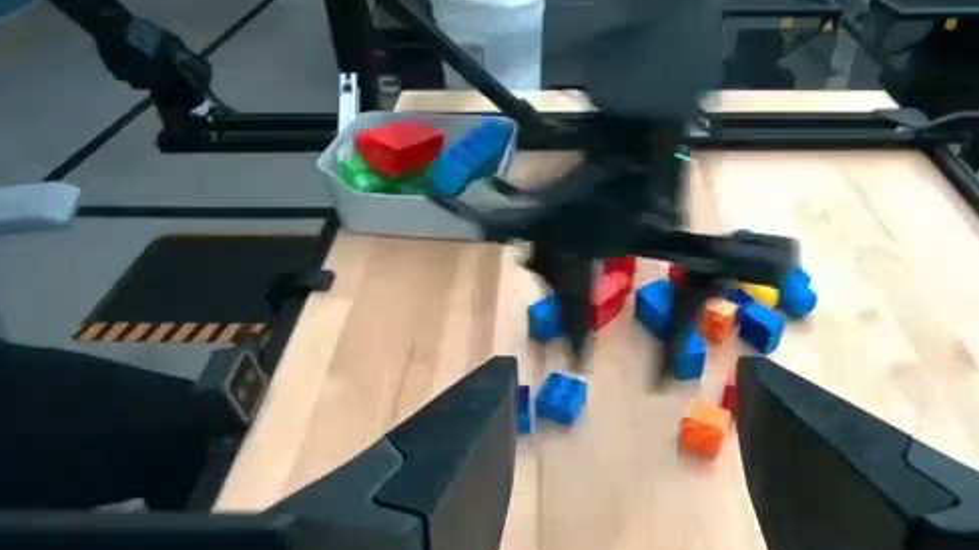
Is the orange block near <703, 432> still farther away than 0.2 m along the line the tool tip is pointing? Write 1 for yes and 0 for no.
1

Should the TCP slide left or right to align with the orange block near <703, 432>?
Right

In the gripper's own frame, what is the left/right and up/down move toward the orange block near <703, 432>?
Right by 0.090 m; down by 0.225 m

